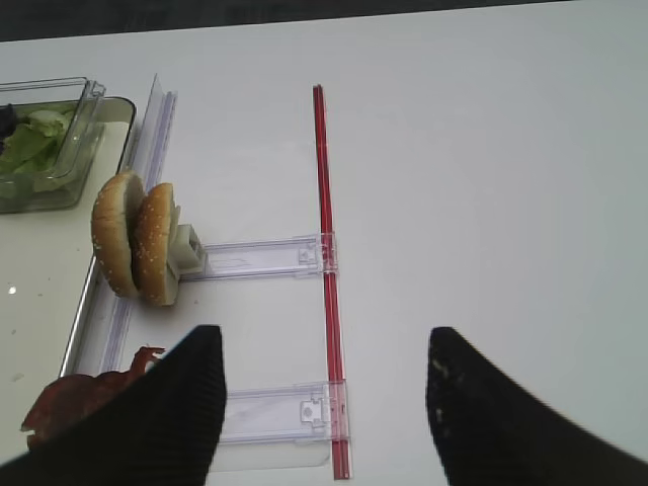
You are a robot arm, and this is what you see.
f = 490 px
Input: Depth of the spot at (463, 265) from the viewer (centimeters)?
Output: About 39.5 cm.
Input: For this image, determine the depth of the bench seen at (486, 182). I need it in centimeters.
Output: About 44.7 cm.
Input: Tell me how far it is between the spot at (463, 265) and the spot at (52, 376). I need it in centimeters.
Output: About 31.5 cm.
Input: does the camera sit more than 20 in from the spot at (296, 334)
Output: No.
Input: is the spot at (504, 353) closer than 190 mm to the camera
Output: No.
